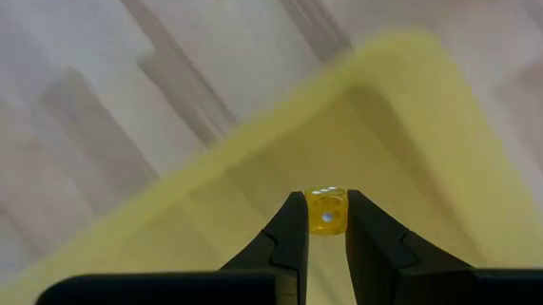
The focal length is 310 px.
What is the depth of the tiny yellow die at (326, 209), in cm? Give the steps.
Physical span ≈ 1.6 cm
Endpoints: (326, 187), (326, 235)
Span in pixels = 235 - 187 = 48 px
Depth = focal length · physical span / span in pixels = 310 · 1.6 / 48 = 10.3 cm
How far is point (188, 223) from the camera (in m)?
0.18
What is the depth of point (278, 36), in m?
0.17
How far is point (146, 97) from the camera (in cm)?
17.2
